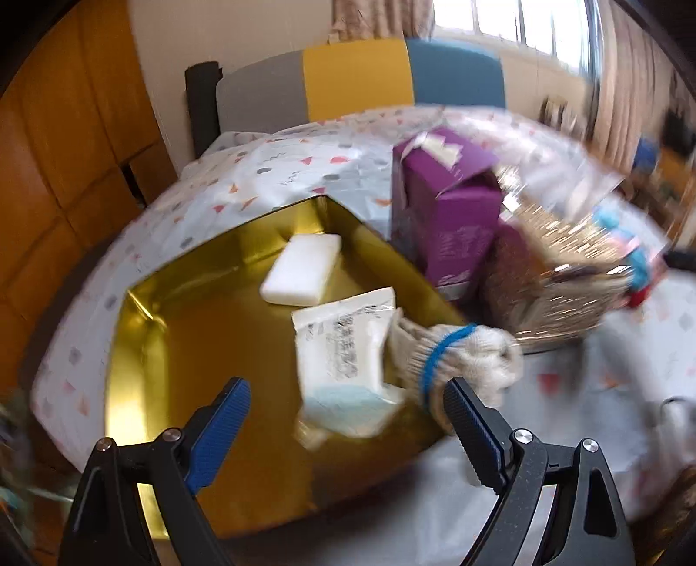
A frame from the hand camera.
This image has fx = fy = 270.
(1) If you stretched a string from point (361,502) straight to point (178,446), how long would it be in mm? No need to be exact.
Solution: Close to 128 mm.
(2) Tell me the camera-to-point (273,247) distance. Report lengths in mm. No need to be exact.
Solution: Estimated at 310 mm.
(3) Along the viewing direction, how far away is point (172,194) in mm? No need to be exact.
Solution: About 636 mm.
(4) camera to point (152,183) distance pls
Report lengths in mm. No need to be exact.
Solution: Its depth is about 988 mm.
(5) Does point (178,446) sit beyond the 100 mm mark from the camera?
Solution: no
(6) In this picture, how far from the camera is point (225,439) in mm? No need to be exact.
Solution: Roughly 80 mm from the viewpoint.
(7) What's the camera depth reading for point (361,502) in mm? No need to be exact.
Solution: I'd estimate 137 mm.
